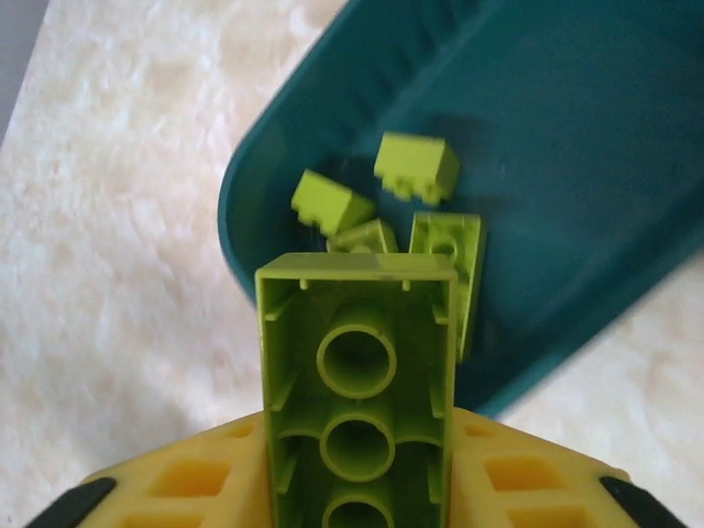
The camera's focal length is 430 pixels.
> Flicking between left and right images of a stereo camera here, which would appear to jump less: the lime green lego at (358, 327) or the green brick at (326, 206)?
the green brick
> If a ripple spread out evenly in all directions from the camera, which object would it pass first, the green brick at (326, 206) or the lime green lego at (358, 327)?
the lime green lego
